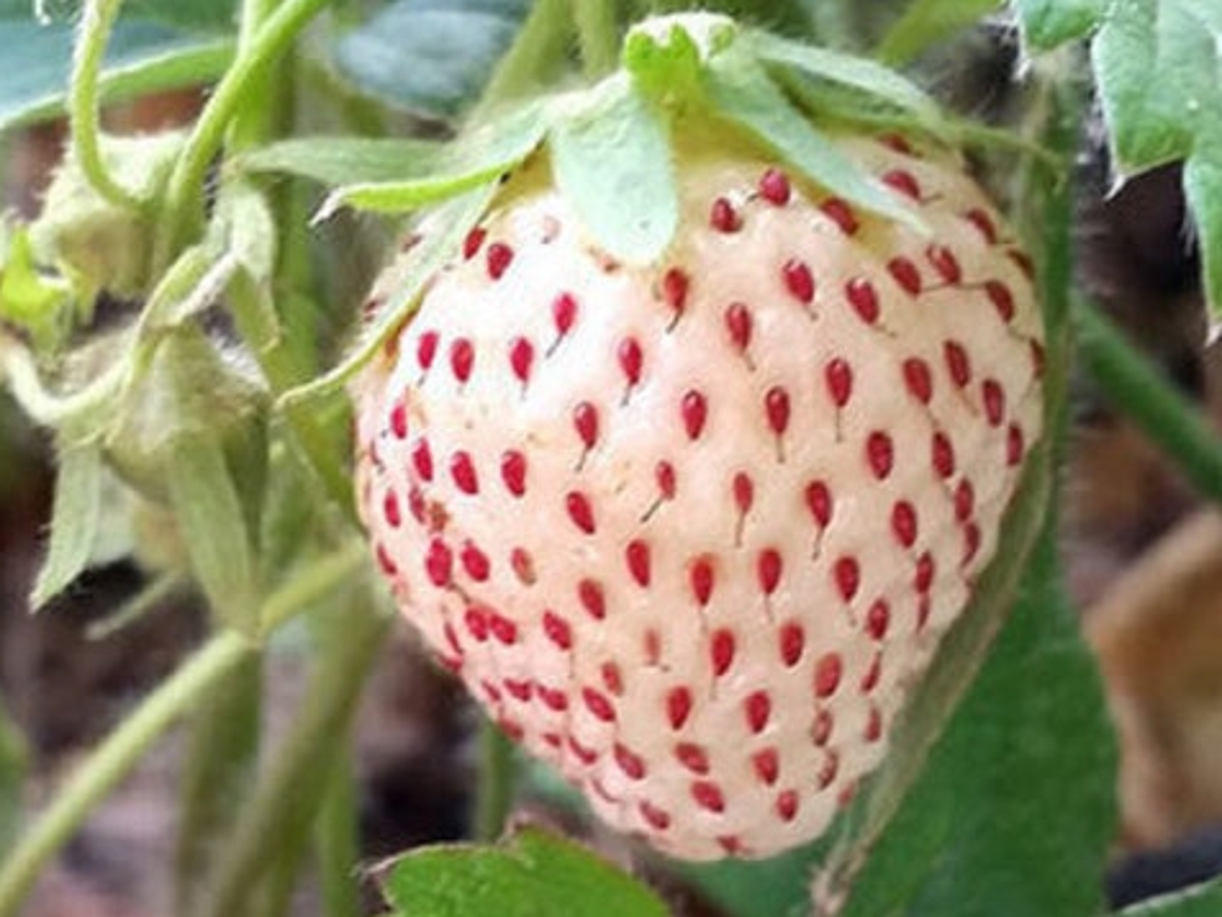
How far is the green leaf at x=997, y=802 from me, looking through this camera?
[1] 4.0 inches
[2] 8.8 inches
2
how far away is the spot at x=365, y=165 from the camera in this shot
[1] 4.0 inches
[2] 7.6 inches
2
Could you estimate how far the green calyx at x=643, y=124 is from the camera?
[1] 10.9 inches
[2] 16.6 inches
[3] 4.7 inches
[4] 7.2 inches
4
Along the viewing direction, how far away is the white strawberry at x=704, y=479?
[1] 3.5 inches
[2] 7.2 inches
2
I'd like the distance from the camera to the spot at x=1069, y=14.
[1] 13.2 inches
[2] 3.8 inches
[3] 7.0 inches
[4] 24.6 inches
3
Find the distance between the green leaf at x=997, y=802 and the green calyx at x=643, y=124.
[1] 3.6 inches
[2] 2.1 inches
2
Report the point-to-point distance between the white strawberry at x=704, y=479 and the spot at x=707, y=119. (Unit: inches)
0.6 inches
How far is the spot at x=732, y=550 from where the picture was taken?
[1] 12.6 inches
[2] 7.2 inches
[3] 4.1 inches
2
